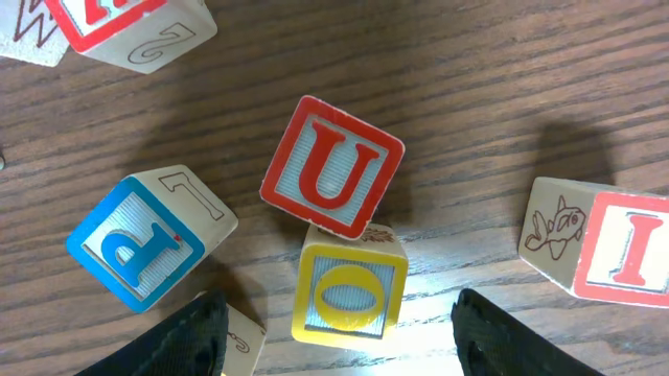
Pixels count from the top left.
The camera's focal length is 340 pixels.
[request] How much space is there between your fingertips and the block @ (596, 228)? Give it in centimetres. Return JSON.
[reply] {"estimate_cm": 7.4}
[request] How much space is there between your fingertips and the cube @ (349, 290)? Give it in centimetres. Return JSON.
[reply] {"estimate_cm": 0.7}
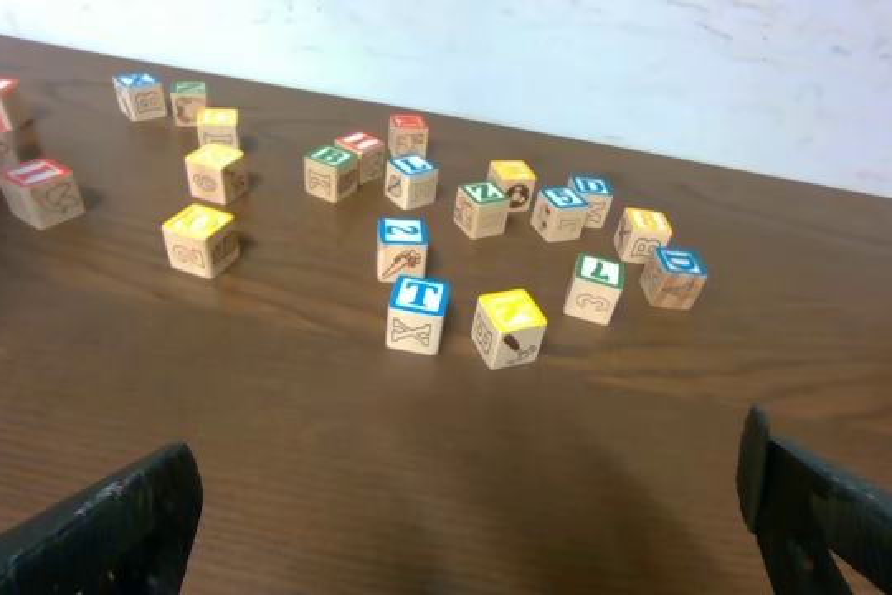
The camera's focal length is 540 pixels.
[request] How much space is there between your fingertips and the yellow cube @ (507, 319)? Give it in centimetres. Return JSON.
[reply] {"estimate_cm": 19.2}
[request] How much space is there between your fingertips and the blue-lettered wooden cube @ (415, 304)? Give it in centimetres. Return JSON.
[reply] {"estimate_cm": 19.1}
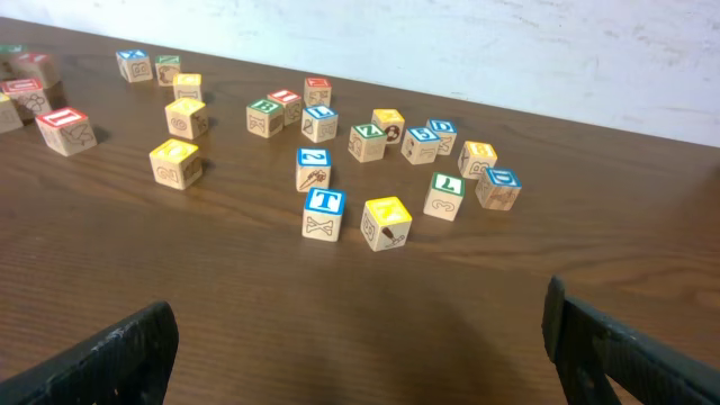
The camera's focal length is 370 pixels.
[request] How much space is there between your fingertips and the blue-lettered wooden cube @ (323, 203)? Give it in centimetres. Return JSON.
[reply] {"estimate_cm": 19.6}
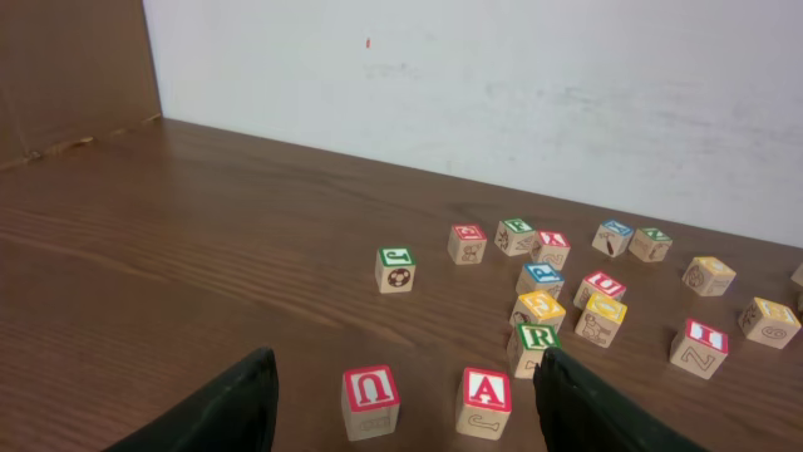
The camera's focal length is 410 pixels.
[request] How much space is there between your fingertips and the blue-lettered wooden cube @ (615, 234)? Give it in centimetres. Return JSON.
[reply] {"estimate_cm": 44.9}
